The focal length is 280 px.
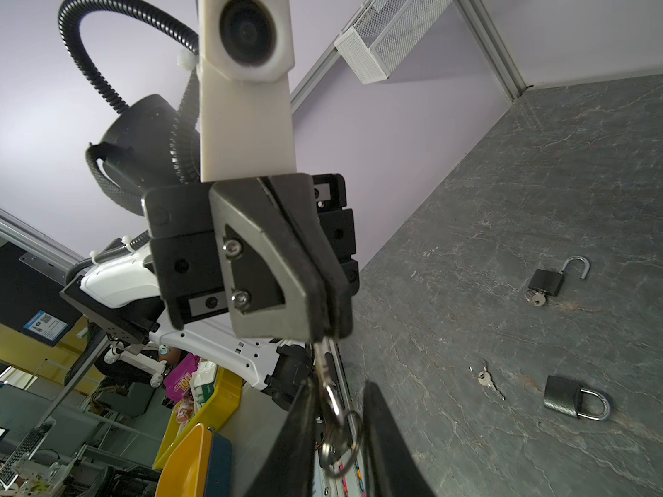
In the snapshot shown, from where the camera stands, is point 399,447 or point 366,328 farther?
point 366,328

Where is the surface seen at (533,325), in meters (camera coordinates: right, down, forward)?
(0.259, 0.092, 0.353)

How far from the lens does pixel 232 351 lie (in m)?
0.455

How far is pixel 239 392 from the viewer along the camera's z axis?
0.841 metres

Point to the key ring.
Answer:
[338,413]

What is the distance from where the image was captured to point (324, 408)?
3.53 inches

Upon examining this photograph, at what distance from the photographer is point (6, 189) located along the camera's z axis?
0.608 m

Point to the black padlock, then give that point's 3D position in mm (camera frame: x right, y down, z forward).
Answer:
(545, 282), at (281, 41, 360)

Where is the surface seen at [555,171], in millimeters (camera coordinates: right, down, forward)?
(378, -122, 457)

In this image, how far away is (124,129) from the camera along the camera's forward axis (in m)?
0.169

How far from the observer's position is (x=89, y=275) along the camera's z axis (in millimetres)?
366

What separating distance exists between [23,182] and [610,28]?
1.158 m

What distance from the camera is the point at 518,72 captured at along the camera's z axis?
661 mm

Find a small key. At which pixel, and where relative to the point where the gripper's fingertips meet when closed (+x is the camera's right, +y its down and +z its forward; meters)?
[322,365], offset (-0.004, -0.011, -0.002)

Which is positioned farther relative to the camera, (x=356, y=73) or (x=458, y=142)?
(x=458, y=142)

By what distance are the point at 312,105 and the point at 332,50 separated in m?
0.111

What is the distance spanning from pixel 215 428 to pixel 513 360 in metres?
0.798

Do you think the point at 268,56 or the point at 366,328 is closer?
the point at 268,56

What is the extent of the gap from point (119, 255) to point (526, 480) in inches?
20.50

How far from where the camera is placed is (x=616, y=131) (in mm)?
412
